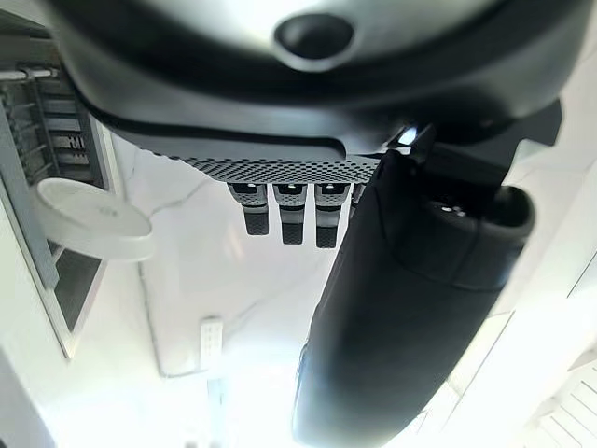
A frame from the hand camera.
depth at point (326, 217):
0.184 m
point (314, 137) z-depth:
0.058 m
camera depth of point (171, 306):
0.790 m
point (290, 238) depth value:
0.206 m
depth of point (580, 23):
0.037 m
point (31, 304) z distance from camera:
0.233 m
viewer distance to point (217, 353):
0.928 m
